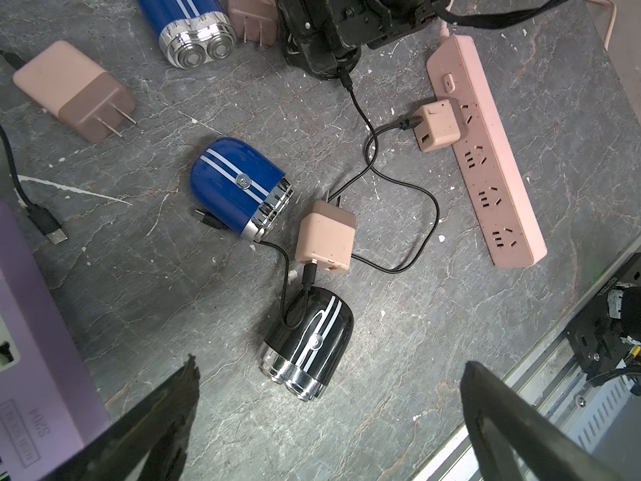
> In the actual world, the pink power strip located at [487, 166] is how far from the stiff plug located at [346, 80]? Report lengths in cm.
16.2
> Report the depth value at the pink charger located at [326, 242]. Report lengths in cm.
20.1
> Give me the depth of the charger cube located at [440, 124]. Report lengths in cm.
25.7
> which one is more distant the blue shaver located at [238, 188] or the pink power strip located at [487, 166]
pink power strip
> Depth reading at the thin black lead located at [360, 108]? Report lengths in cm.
26.0
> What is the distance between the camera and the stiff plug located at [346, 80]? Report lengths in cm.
23.8
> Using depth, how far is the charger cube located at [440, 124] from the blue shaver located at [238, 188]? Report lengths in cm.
20.2
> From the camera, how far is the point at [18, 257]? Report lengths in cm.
16.7
